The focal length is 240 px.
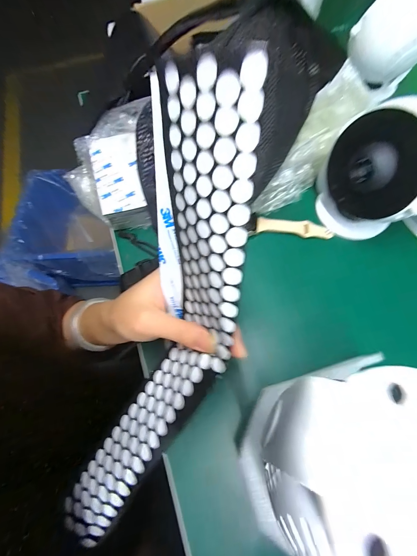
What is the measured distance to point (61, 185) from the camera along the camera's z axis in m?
1.008

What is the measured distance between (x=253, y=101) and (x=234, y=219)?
0.046 meters

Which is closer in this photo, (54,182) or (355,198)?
(355,198)

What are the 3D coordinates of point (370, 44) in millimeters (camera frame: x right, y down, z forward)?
(223, -321, 330)

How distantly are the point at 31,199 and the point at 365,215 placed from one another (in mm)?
1145

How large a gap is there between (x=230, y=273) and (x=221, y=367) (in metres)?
0.065

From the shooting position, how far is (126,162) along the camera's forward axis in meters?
0.302

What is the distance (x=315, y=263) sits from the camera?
28.6cm

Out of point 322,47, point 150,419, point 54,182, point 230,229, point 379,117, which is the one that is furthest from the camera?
point 54,182

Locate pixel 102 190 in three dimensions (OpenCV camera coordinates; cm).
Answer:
(-12.6, -10.4, 28.6)

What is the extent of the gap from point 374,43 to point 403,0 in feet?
0.142

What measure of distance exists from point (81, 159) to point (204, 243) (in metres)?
0.265

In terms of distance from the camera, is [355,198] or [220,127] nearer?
[220,127]

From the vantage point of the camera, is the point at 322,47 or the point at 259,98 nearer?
the point at 259,98

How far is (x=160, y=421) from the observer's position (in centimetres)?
16.4

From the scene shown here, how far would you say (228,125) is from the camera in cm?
9.9

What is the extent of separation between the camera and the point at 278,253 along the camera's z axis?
290mm

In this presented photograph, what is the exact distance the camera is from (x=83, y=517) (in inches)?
6.91

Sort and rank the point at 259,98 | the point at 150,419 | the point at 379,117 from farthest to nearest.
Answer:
the point at 379,117 → the point at 150,419 → the point at 259,98

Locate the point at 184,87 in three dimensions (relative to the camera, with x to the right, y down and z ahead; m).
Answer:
(-0.010, -0.080, 0.101)

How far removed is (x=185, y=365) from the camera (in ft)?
0.558

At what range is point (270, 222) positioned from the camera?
0.961 ft

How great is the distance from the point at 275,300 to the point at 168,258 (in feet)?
0.608
